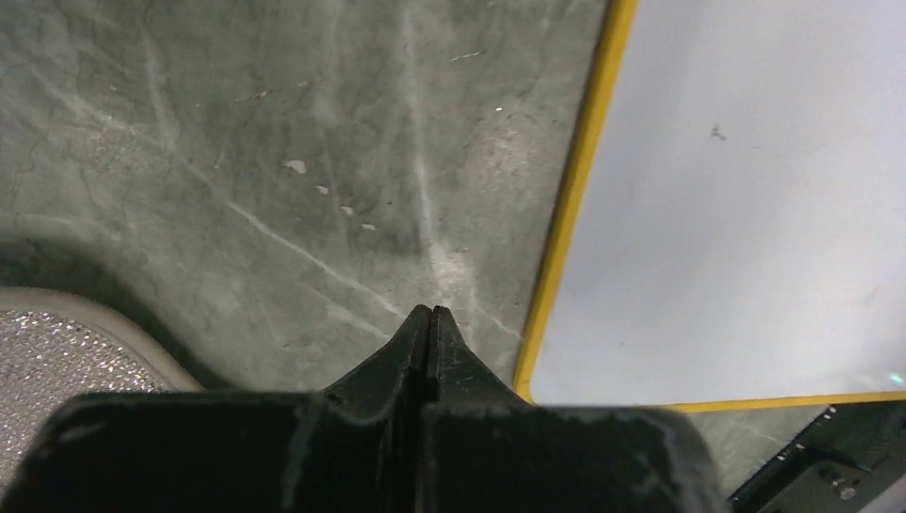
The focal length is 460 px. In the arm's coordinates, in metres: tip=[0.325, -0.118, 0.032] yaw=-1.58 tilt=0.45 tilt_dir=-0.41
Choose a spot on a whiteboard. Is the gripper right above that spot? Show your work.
Whiteboard: at (728, 301)
Spot straight below the gripper: (423, 277)
Error right in the image ≈ 0.139 m
Error up in the image ≈ -0.028 m
Image right, in the arm's axes = (cos(yaw), sin(yaw)) = (cos(-1.58), sin(-1.58)) = (-0.009, -1.000)
Image up, in the arm's axes = (-sin(yaw), cos(yaw)) = (1.000, -0.009)
Move = error right * image right + error up * image up = 0.139 * (-0.009, -1.000) + (-0.028) * (1.000, -0.009) = (-0.029, -0.139) m
Goal = tip + move = (0.325, -0.118) + (-0.029, -0.139) = (0.296, -0.257) m
Length of the move = sqrt((-0.029)^2 + (-0.139)^2) = 0.142 m
Lined up (within 0.02 m)? 0.142 >= 0.02, so no
